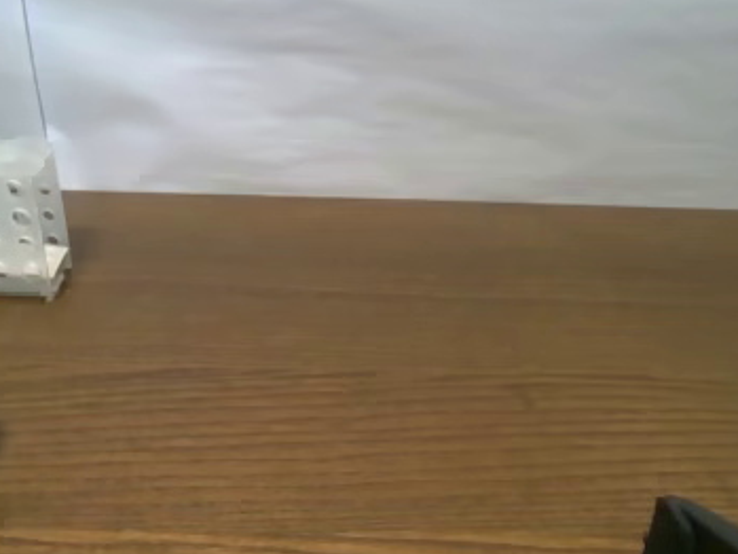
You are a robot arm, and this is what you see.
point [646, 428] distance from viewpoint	15.4 inches
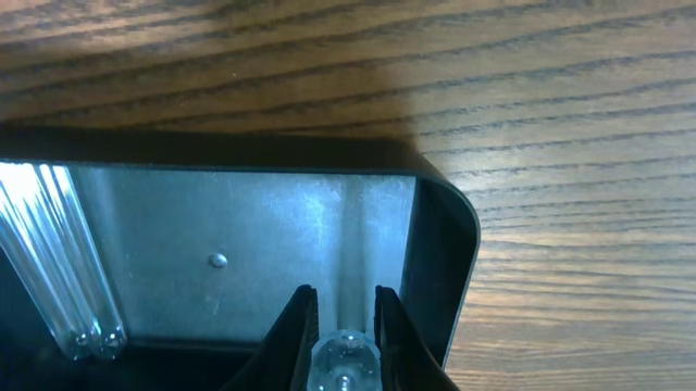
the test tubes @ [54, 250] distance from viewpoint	5.8 inches
